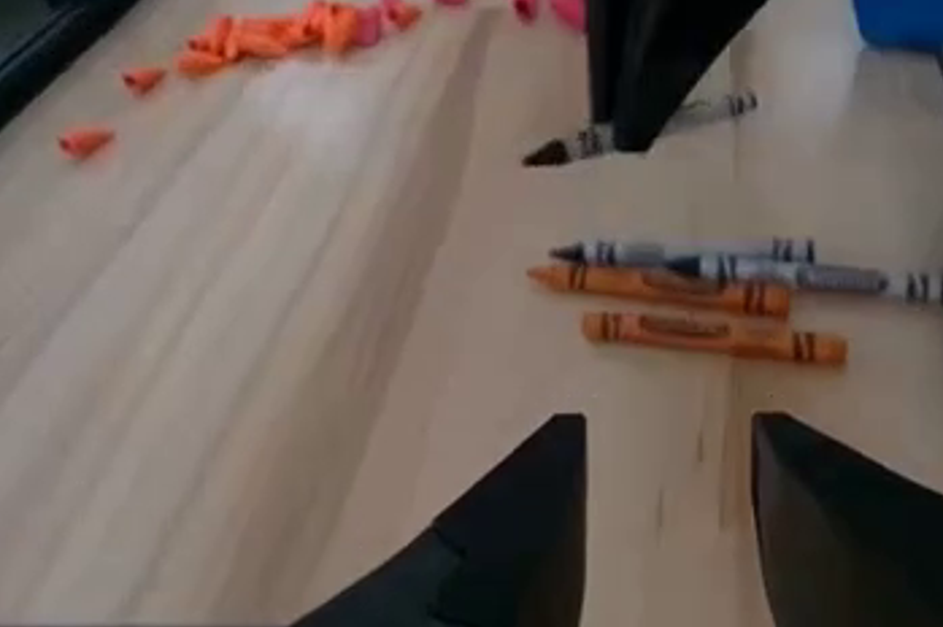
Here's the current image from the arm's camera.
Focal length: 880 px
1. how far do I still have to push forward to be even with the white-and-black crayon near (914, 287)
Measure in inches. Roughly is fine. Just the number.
7
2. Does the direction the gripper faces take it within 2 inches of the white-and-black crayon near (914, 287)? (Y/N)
N
